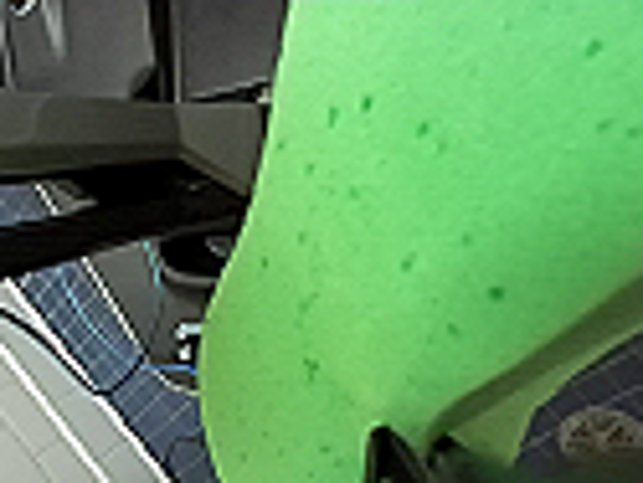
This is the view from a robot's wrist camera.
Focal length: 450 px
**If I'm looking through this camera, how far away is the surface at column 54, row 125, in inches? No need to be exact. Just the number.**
8

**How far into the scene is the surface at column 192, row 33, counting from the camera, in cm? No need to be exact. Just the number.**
50

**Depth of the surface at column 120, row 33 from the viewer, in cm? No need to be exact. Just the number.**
50

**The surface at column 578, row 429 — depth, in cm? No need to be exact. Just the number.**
63

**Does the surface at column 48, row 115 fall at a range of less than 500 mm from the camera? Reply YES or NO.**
YES.

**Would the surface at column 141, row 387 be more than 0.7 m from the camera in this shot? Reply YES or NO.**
YES.

